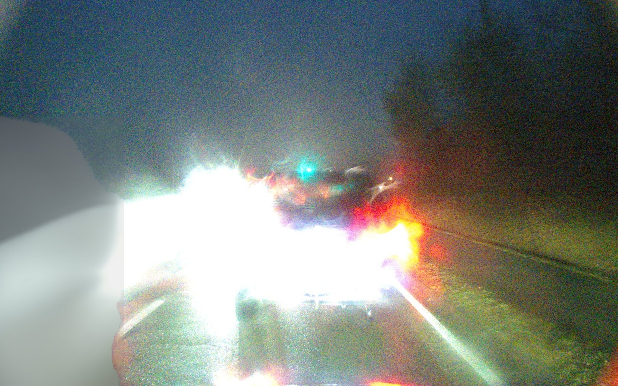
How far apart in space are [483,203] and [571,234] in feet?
33.0

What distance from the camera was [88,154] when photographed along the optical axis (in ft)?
98.1

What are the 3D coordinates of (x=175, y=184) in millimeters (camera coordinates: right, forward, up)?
(-7372, 27642, 292)

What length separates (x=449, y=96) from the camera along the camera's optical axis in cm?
2612

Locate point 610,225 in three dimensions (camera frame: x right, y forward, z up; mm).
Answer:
(7568, 13263, -880)

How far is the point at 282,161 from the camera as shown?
536cm

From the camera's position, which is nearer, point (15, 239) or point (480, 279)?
point (15, 239)

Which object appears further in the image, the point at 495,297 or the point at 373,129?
the point at 495,297

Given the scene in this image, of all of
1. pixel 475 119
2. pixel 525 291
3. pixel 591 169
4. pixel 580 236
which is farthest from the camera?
pixel 475 119

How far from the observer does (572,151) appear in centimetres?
1715

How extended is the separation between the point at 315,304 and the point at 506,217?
16079 millimetres

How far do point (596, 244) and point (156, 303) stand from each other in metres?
10.6

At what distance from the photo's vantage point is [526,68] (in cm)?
2165

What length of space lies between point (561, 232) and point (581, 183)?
8.67ft

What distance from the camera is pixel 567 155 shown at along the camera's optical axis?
17376 mm

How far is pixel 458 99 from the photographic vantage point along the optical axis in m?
29.3

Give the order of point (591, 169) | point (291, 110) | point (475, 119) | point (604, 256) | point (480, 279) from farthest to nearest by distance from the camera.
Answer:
point (475, 119) > point (591, 169) > point (604, 256) > point (480, 279) > point (291, 110)

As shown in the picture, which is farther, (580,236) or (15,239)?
(580,236)

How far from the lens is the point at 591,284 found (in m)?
8.11

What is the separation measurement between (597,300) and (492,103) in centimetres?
2017

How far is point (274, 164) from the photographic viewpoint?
5389 millimetres

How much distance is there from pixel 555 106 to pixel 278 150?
15.1 m

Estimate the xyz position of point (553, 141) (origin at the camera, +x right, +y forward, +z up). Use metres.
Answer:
(8.54, 18.55, 1.66)
